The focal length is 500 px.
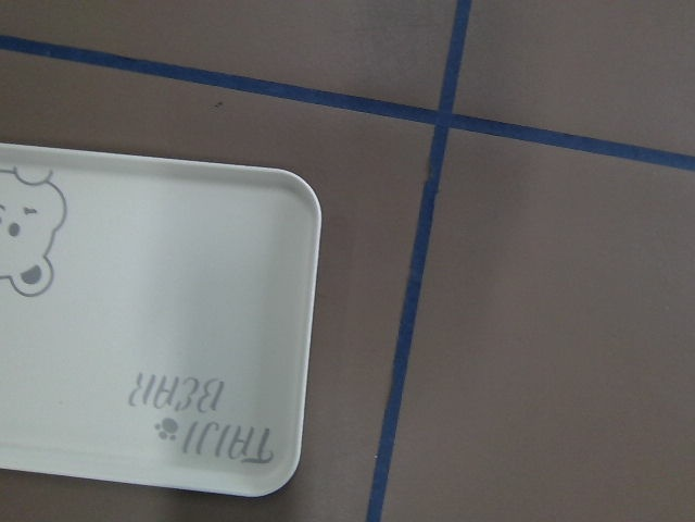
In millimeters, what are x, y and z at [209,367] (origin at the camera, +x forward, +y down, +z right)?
(355, 76, -99)

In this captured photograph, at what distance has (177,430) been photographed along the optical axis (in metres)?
0.354

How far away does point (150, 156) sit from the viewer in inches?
14.17

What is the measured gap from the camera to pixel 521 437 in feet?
1.157

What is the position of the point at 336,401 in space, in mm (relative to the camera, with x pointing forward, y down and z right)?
(354, 100, -9)

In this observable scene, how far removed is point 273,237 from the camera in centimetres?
35.5

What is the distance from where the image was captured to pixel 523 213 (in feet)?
1.167

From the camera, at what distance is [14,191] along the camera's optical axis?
0.359 m

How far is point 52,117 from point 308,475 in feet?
1.033

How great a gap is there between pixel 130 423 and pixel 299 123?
244 mm

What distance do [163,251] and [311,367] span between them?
0.436 feet

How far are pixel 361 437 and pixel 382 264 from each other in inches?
4.82

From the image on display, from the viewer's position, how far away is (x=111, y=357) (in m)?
0.356

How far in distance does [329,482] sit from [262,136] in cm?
24.9

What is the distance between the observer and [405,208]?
35.7cm

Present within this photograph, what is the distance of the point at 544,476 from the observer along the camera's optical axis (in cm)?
35.2

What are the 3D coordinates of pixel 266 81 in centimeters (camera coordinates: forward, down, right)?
(35.9, -12.8, -5.9)

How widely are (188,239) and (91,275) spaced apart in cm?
7.4
